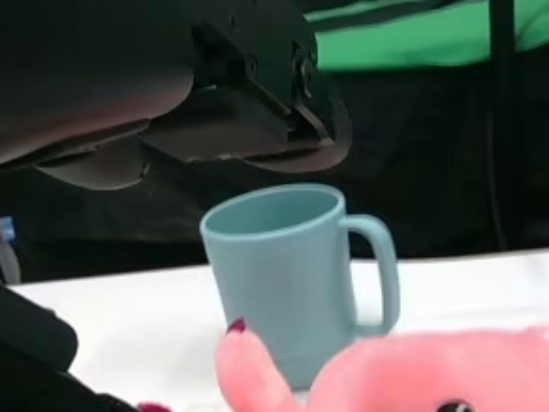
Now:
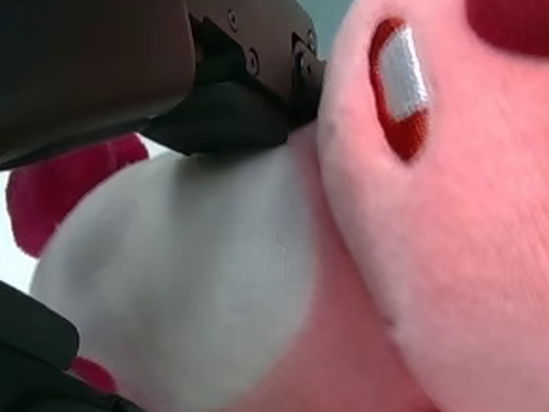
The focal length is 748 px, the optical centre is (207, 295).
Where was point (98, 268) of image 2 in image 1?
out of view
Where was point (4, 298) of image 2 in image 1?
on the gripper
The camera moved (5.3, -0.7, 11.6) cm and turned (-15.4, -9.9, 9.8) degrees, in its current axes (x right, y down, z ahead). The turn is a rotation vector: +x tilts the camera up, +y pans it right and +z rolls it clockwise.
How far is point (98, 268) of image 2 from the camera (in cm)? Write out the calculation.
Match in image 1: out of view, so can't triangulate
Estimated depth ≈ 14.0 cm
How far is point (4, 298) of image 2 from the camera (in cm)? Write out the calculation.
Match in image 1: it moves with the camera, so can't triangulate
Estimated depth ≈ 9.6 cm
